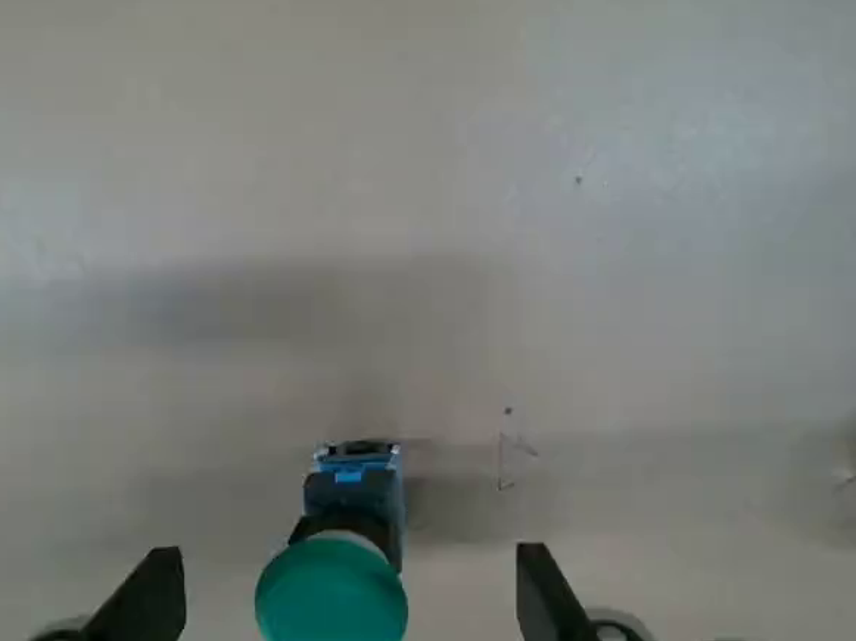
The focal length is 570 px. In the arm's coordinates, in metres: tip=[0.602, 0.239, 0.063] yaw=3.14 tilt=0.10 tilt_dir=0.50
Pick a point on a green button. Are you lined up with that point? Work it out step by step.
Green button: at (333, 606)
Where the gripper would land: (355, 548)
Gap right in the picture ~ -0.003 m
Gap up in the picture ~ -0.006 m
Picture right, in the arm's axes = (cos(yaw), sin(yaw)) = (cos(3.14), sin(3.14)) = (-1.000, 0.002)
Picture up, in the arm's axes = (-sin(yaw), cos(yaw)) = (-0.002, -1.000)
Move = gap right * picture right + gap up * picture up = -0.003 * (-1.000, 0.002) + (-0.006) * (-0.002, -1.000) = (0.003, 0.006) m
Target = tip + move = (0.602, 0.239) + (0.003, 0.006) = (0.605, 0.245) m
Length of the move = sqrt(0.003**2 + 0.006**2) = 0.007 m
Lined up (within 0.02 m)? 0.007 < 0.02, so yes
